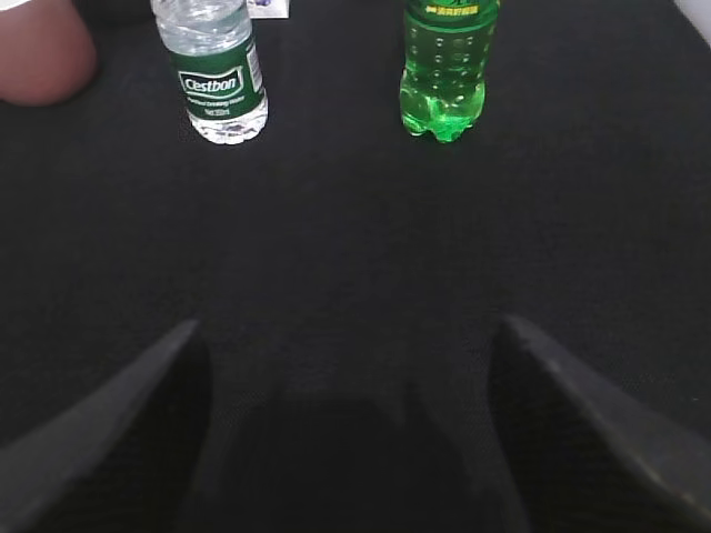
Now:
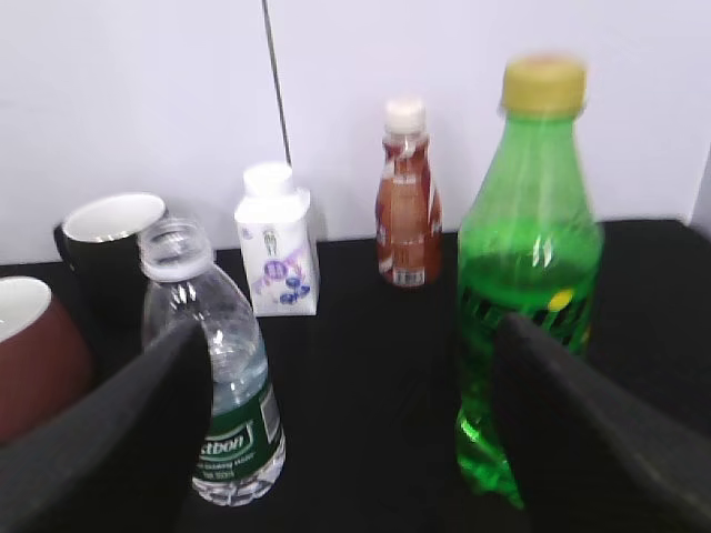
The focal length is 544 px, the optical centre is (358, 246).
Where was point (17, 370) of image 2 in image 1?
[38, 37]
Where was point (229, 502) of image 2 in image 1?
[226, 138]
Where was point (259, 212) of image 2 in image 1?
out of view
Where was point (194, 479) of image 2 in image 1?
[199, 116]
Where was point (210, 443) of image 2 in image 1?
[209, 81]
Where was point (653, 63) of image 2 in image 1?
out of view
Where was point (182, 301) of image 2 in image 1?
out of view
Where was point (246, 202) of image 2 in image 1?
out of view
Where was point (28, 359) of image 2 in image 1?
[46, 28]
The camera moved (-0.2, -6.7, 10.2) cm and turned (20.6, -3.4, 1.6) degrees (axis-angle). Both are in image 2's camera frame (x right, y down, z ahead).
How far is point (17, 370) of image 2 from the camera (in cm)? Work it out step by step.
In image 1: (38, 37)
Lens distortion: small
Corrected for the turn = (38, 37) rotated by (-20.6, 3.4, -1.6) degrees = (96, 253)
Disparity in y = 253 - 370 = -117 px
Pixels from centre = 253 - 246 = 7 px
Depth = (focal length * move down - pixels from centre * move ahead) / disparity = (544 * (-6.7) - 7 * 10.2) / (-117) = (-3644.8 - 71.4) / (-117) = -3716.2 / (-117) = 31.8 cm
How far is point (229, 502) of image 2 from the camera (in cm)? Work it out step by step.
In image 1: (226, 138)
Lens distortion: small
Corrected for the turn = (226, 138) rotated by (-20.6, 3.4, -1.6) degrees = (260, 339)
Disparity in y = 339 - 502 = -163 px
Pixels from centre = 339 - 246 = 93 px
Depth = (focal length * move down - pixels from centre * move ahead) / disparity = (544 * (-6.7) - 93 * 10.2) / (-163) = (-3644.8 - 948.6) / (-163) = -4593.4 / (-163) = 28.2 cm
